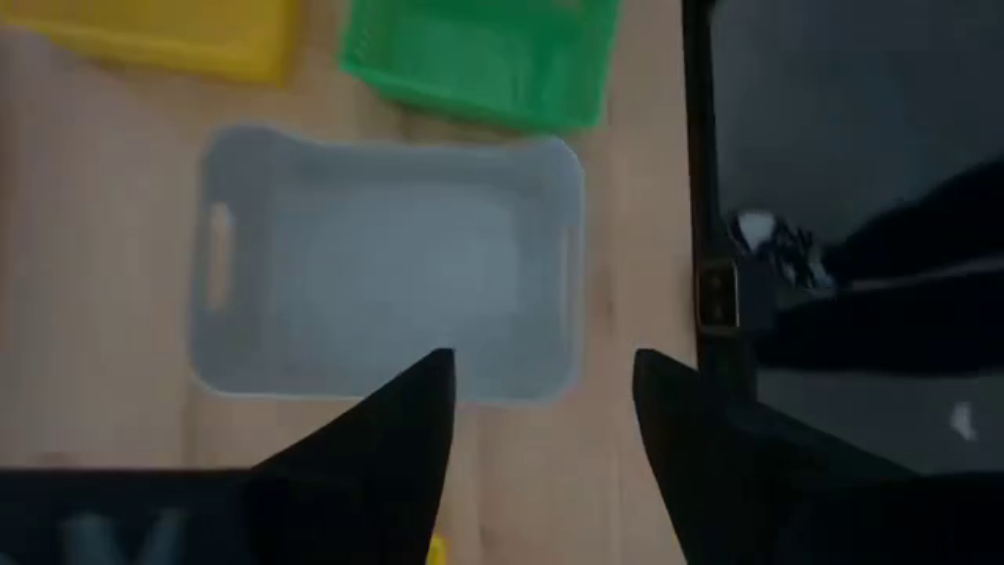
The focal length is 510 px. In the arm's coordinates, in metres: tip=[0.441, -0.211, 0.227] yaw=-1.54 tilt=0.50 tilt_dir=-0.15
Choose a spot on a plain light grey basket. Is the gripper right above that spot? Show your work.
Plain light grey basket: pixel (388, 261)
Where the gripper would land: (489, 365)
Error right in the picture: about -0.066 m
Error up in the picture: about 0.068 m
Picture right, in the arm's axes = (cos(yaw), sin(yaw)) = (cos(-1.54), sin(-1.54)) = (0.031, -1.000)
Picture up, in the arm's axes = (-sin(yaw), cos(yaw)) = (1.000, 0.031)
Move = error right * picture right + error up * picture up = -0.066 * (0.031, -1.000) + 0.068 * (1.000, 0.031) = (0.066, 0.068) m
New position = tip + move = (0.441, -0.211) + (0.066, 0.068) = (0.507, -0.143) m
Distance to move = sqrt(0.066^2 + 0.068^2) = 0.095 m
Lined up (within 0.02 m)? 0.095 >= 0.02, so no
